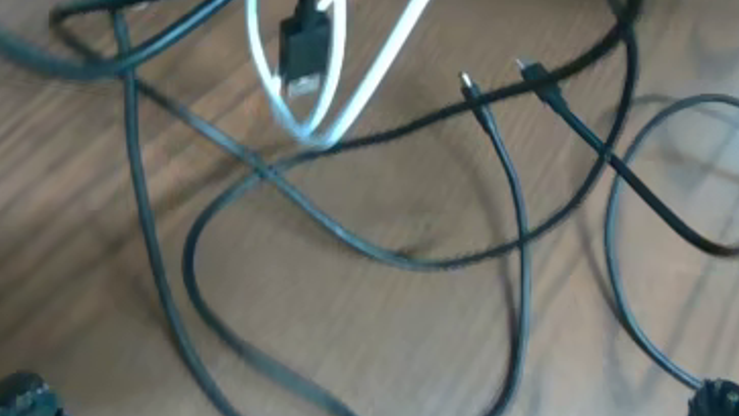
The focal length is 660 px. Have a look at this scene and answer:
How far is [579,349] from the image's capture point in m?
0.33

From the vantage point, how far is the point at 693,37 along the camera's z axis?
1.411 ft

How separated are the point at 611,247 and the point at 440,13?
0.17 metres

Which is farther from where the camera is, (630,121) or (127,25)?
(630,121)

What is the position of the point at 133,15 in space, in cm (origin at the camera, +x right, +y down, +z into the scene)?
(-12.2, -9.9, 33.8)

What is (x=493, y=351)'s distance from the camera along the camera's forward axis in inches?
12.45

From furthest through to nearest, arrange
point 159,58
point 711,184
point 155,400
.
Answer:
point 711,184 > point 159,58 > point 155,400

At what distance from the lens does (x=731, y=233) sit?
37.7 cm

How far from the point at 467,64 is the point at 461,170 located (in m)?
0.07

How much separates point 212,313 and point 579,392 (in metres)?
0.18

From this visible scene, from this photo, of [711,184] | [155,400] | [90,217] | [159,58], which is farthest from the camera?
[711,184]

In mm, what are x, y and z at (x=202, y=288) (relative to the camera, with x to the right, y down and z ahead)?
(-74, 36, 295)

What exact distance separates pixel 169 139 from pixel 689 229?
0.930 feet

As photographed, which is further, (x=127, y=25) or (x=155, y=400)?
(x=127, y=25)

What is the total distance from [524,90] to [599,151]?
5.5 centimetres

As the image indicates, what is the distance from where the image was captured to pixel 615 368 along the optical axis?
0.33 metres

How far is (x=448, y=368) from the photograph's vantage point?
0.31 meters

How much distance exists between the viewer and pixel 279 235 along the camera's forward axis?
0.31 m

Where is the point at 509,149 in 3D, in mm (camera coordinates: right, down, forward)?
(77, -32, 362)

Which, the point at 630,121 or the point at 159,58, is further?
the point at 630,121

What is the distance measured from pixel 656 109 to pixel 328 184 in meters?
0.21

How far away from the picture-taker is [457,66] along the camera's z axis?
1.230ft

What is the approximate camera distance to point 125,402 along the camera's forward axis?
0.27 meters
